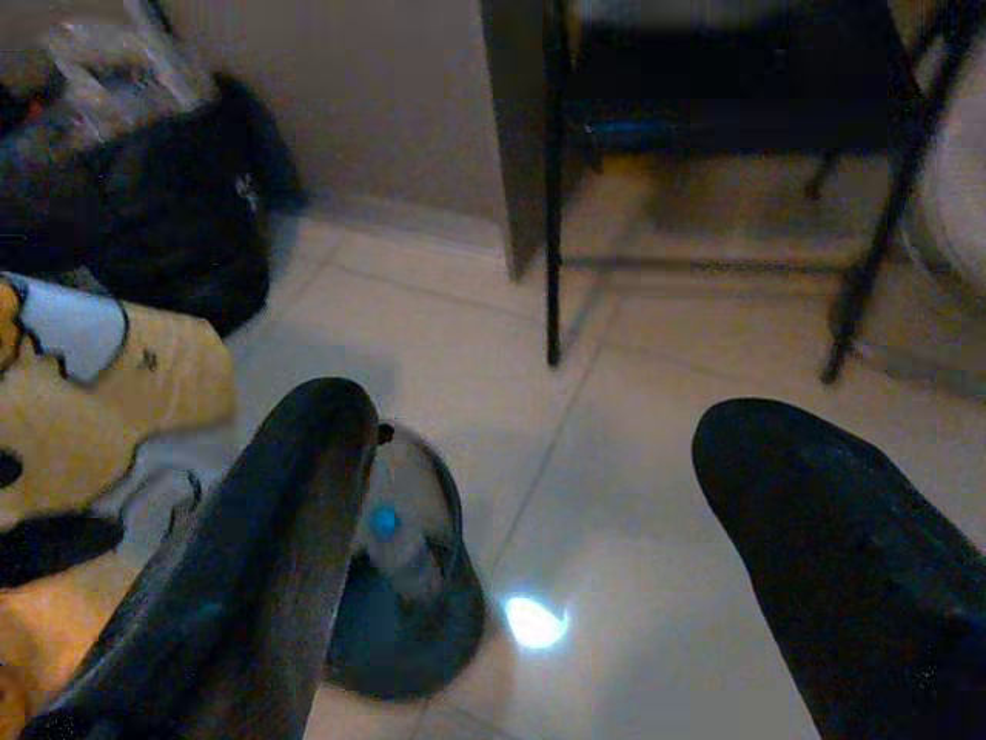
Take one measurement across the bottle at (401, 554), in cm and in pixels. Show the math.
True size ≈ 5.7 cm
Edge pixels: (382, 571), (423, 537)
Apparent size = sqrt((423 - 382)^2 + (571 - 537)^2) = 53 px
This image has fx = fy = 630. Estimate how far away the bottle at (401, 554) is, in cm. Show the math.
Distance = focal length * true size / apparent size = 630 * 5.7 / 53 = 67.8 cm
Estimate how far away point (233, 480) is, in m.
0.072
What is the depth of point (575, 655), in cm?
72.6
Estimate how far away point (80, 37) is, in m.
0.936
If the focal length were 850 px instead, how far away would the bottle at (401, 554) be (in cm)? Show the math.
Distance = focal length * true size / apparent size = 850 * 5.7 / 53 = 91.4 cm
